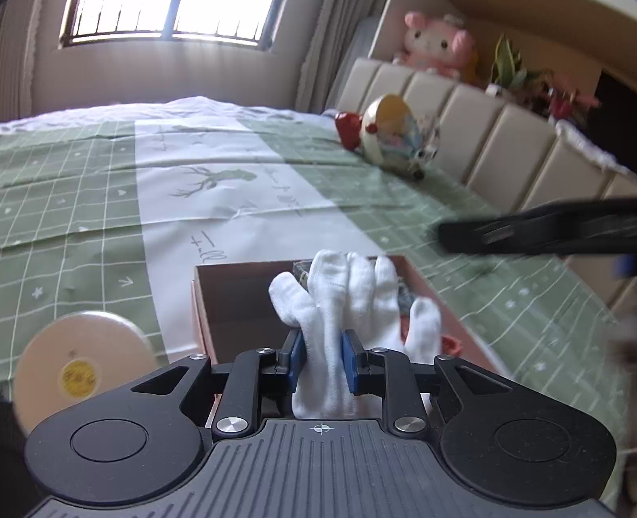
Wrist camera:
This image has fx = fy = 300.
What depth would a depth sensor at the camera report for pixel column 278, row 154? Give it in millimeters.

636 millimeters.

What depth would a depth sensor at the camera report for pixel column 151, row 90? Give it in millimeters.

1428 millimeters.

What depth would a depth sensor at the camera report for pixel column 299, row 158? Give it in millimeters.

648 millimeters.

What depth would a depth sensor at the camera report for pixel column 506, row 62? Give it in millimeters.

794 millimeters.

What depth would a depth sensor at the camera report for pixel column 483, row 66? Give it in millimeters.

1162 millimeters.

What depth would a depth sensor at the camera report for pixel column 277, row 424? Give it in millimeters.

60 millimeters.

